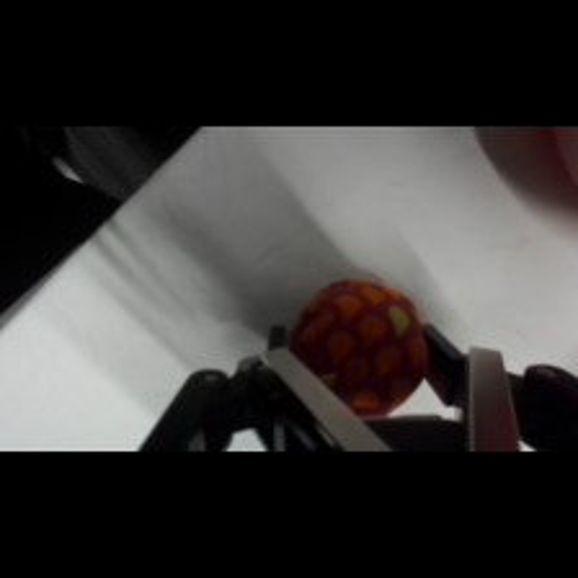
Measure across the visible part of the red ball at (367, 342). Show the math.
Actual span ≈ 5.5 cm
Edges: (318, 295), (415, 387)
Apparent span = √((415 − 318)² + (387 − 295)²) = 134 px
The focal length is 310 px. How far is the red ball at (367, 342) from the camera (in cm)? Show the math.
Depth = focal length × actual span / apparent span = 310 × 5.5 / 134 = 12.7 cm
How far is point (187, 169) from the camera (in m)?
0.150
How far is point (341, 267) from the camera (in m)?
0.164
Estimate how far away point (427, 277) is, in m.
0.167
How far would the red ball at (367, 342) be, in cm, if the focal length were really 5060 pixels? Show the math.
Depth = focal length × actual span / apparent span = 5060 × 5.5 / 134 = 207.7 cm
